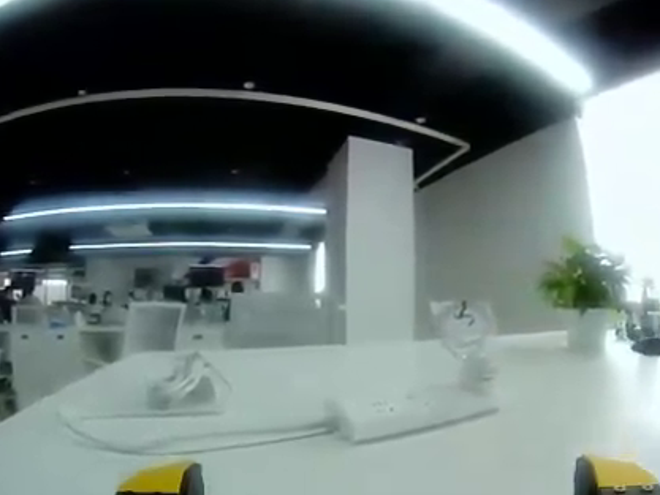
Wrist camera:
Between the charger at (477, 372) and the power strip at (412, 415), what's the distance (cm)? 10.6 centimeters
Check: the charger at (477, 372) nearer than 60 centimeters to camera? yes
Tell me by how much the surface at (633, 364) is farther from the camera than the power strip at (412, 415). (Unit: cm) 13.5 centimeters
